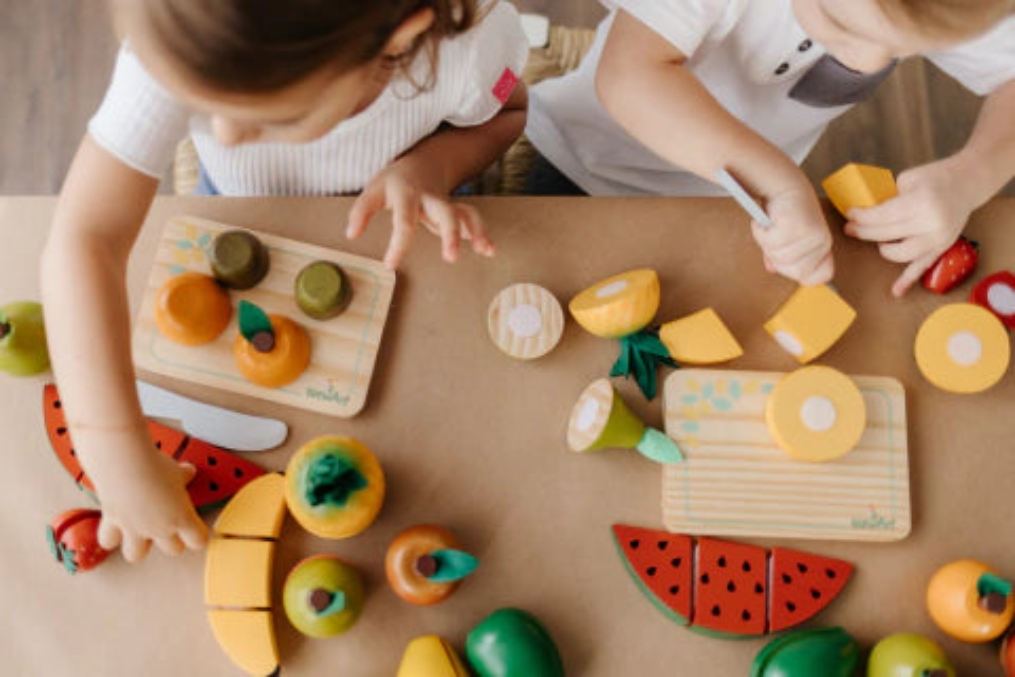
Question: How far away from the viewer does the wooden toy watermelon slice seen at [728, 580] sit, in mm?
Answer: 795 mm

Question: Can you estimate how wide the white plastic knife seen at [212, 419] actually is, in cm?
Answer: 2.6 cm

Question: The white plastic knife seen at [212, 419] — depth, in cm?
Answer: 81.3 cm

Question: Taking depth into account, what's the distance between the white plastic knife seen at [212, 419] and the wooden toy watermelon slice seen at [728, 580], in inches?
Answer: 15.2 in

